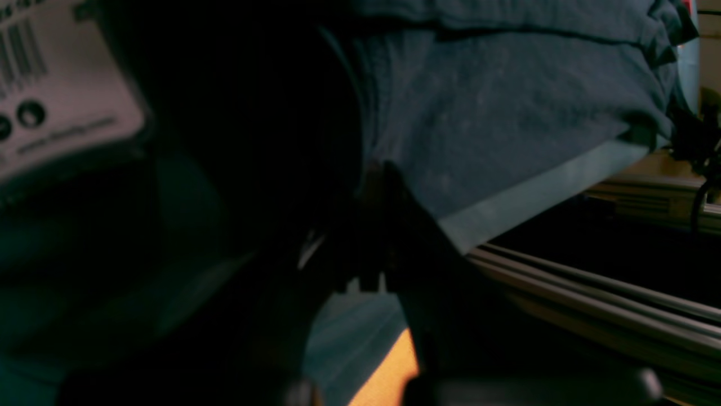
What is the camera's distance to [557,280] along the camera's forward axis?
30.4 cm

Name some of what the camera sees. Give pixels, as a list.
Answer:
- T-shirt [495,113]
